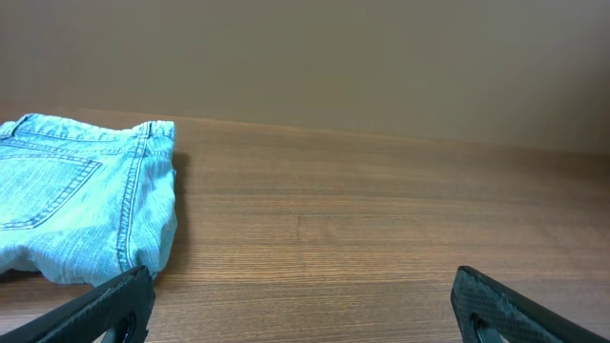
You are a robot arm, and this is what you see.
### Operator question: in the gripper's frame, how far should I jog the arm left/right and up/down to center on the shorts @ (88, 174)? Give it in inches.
Move the gripper 8.9 inches to the left and 2.8 inches down.

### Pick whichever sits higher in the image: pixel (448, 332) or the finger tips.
In the image, the finger tips appear higher than pixel (448, 332).

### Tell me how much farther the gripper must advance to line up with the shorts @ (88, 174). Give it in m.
Roughly 0.214 metres ahead of the tips.

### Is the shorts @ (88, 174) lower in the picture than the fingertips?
No.

